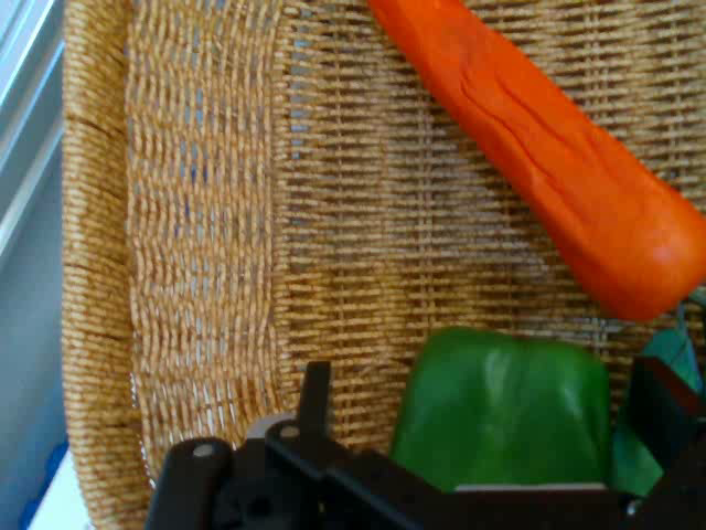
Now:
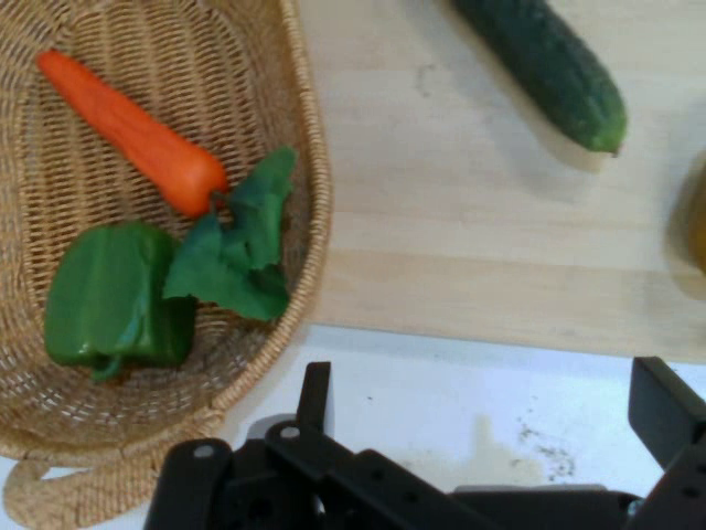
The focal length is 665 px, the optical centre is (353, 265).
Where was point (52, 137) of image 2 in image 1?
[343, 91]
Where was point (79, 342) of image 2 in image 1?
out of view
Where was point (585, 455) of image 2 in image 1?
out of view
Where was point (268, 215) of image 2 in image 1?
out of view
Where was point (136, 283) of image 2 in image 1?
hidden
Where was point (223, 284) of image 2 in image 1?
out of view
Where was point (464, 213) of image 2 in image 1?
out of view
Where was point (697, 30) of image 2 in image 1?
out of view
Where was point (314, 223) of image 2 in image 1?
out of view
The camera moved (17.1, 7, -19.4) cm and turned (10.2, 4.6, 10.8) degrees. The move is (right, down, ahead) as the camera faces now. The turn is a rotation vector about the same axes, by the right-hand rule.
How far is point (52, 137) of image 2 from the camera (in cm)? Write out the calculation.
Match in image 1: (343, 91)
Lens distortion: small
Without the rotation = (343, 91) rotated by (-10.2, -4.6, -10.8) degrees = (270, 222)
Disparity in x = 270 - 52 = 218 px
Pixels from centre = 270 - 353 = -83 px
Depth = (focal length · move right - pixels from centre · move ahead) / disparity = (665 · 17.1 - (-83) · (-19.4)) / 218 = (11371.5 - 1610.2) / 218 = 9761.3 / 218 = 44.8 cm
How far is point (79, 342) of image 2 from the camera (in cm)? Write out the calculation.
Match in image 1: out of view, so can't triangulate
Depth ≈ 35.3 cm
